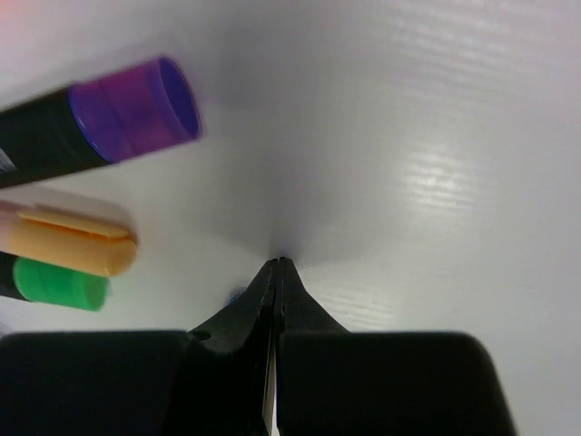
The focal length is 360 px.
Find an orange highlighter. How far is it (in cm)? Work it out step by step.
Location: (67, 241)
Edges: (59, 265), (72, 215)
Span in pixels = √((72 − 59)² + (265 − 215)²) = 52 px
True span ≈ 2.0 cm
Depth = focal length × true span / span in pixels = 360 × 2.0 / 52 = 13.8 cm
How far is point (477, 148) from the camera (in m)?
0.119
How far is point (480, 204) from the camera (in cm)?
13.0
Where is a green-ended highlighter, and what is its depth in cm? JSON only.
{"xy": [29, 281], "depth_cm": 15.6}
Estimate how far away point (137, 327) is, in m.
0.193
